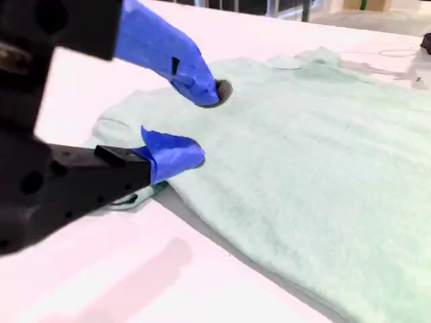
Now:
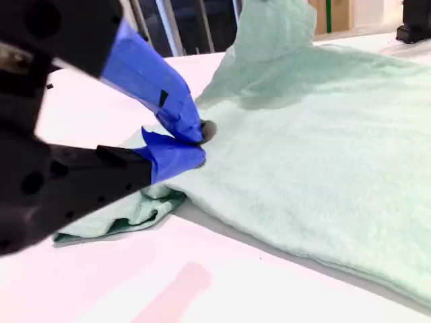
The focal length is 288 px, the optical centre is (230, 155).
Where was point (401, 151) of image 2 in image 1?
[386, 177]
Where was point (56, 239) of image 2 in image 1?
hidden
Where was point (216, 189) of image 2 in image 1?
[200, 182]
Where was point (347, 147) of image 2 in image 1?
[337, 161]
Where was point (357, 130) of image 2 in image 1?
[350, 145]
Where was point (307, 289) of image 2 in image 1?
[268, 304]
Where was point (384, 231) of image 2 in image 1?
[352, 259]
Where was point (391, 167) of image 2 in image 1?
[373, 192]
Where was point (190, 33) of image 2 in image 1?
out of view
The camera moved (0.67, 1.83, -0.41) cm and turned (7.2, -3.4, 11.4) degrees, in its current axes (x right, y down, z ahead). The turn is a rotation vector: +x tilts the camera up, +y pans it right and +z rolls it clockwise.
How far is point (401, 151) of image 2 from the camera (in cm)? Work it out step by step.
Same point in image 1: (386, 177)
Lens distortion: too large to triangulate
Depth ≈ 16.7 cm
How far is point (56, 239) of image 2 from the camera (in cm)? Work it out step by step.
Same point in image 1: hidden, so can't triangulate
Depth ≈ 16.7 cm
